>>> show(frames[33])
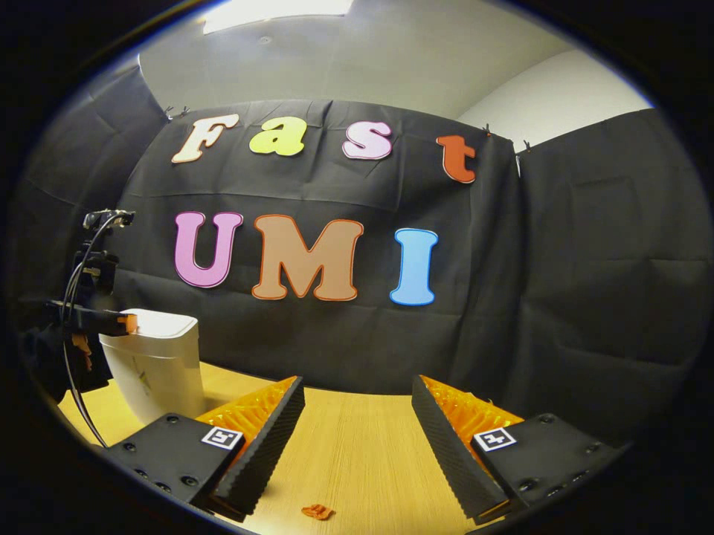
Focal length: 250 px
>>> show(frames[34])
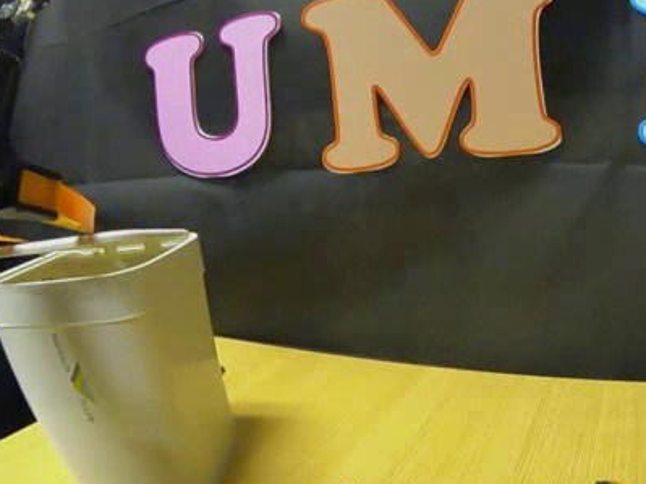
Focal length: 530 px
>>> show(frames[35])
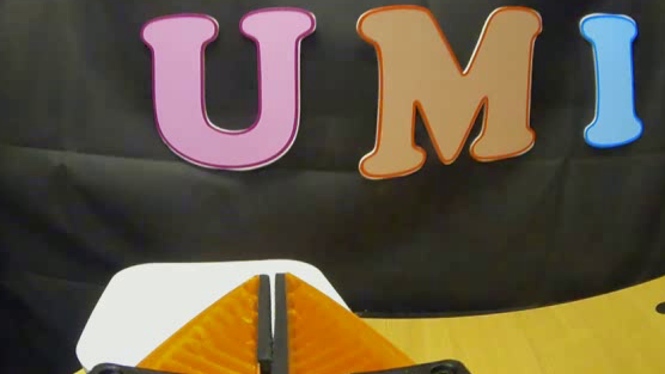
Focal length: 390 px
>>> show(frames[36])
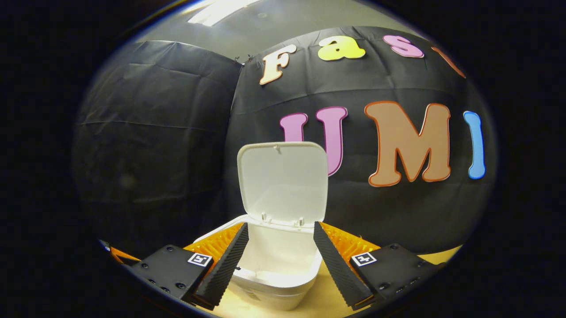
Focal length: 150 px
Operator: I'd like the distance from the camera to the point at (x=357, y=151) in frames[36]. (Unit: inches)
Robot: 16.9 in
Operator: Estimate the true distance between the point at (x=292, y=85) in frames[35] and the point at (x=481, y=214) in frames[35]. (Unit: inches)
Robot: 16.4 in
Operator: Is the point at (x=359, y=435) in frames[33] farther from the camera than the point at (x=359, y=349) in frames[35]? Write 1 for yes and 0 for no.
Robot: 1
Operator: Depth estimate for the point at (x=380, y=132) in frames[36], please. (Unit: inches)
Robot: 14.3 in
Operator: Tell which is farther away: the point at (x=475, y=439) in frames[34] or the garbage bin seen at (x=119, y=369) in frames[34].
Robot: The point at (x=475, y=439) in frames[34]
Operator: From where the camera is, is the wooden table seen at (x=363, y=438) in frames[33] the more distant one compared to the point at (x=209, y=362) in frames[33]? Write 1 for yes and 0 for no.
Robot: 0
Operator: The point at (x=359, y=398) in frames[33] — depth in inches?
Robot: 25.6 in
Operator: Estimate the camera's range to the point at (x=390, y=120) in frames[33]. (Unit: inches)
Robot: 36.1 in
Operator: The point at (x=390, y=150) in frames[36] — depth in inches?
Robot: 13.8 in
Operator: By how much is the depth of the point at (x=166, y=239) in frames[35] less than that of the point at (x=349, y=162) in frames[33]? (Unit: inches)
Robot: 7.1 in
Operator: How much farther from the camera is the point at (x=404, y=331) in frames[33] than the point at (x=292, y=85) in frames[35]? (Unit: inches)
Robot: 7.4 in
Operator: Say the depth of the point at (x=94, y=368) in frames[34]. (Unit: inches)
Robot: 16.0 in
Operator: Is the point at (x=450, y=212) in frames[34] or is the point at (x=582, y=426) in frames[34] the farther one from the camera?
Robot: The point at (x=450, y=212) in frames[34]
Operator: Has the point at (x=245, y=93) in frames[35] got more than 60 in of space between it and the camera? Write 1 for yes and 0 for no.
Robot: 0
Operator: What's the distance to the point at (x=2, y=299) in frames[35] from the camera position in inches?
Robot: 25.6 in
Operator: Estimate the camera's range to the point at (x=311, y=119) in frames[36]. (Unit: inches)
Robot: 20.9 in
